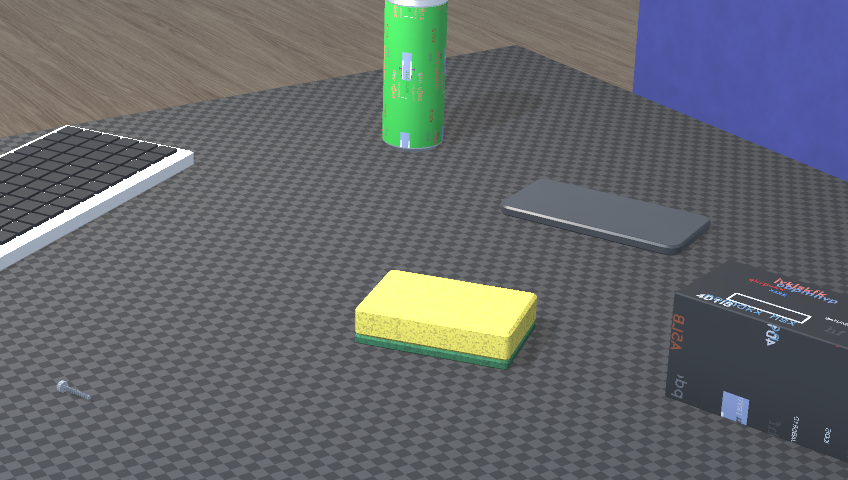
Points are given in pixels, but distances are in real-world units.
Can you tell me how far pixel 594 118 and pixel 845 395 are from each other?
0.616 m

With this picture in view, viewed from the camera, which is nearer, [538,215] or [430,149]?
[538,215]

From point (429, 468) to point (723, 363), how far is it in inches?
7.70

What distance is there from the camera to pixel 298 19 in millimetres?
4632

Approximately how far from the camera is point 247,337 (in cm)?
114.2

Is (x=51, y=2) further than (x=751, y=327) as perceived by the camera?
Yes

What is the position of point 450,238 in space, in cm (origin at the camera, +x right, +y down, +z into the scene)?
(2.0, -0.1, 130.6)

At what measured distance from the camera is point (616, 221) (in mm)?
1325

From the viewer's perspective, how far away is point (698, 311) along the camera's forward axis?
3.432 ft

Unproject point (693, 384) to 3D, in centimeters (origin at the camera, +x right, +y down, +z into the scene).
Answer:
(16.7, 9.0, 106.5)

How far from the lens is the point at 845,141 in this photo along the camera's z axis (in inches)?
65.84

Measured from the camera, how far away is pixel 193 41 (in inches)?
173.90

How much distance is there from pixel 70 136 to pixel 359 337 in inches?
16.97

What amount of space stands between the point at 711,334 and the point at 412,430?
0.191m

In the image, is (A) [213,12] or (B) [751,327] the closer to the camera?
(B) [751,327]

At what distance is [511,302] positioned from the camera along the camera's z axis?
3.747ft

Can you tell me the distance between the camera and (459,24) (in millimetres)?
4631

